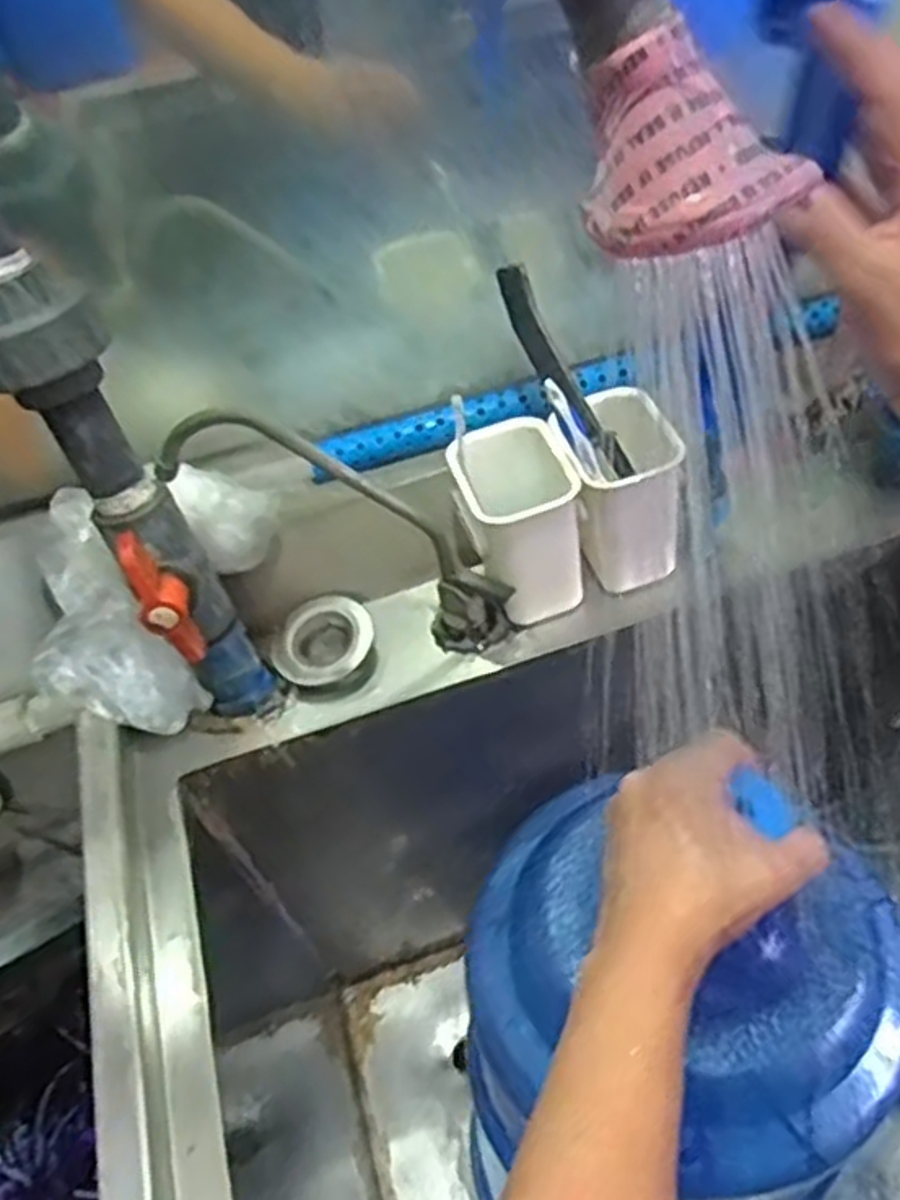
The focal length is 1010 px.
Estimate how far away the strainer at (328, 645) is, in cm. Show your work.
Edge pixels: (270, 646), (375, 646)
True size ≈ 7.3 cm
Size in pixels = 375 - 270 = 105 px
Depth = focal length × true size / size in pixels = 1010 × 7.3 / 105 = 70.2 cm
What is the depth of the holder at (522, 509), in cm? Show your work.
Edge pixels: (500, 421), (556, 617)
True size ≈ 13.6 cm
Size in pixels = √((556 - 500)² + (617 - 421)²) = 204 px
Depth = focal length × true size / size in pixels = 1010 × 13.6 / 204 = 67.3 cm
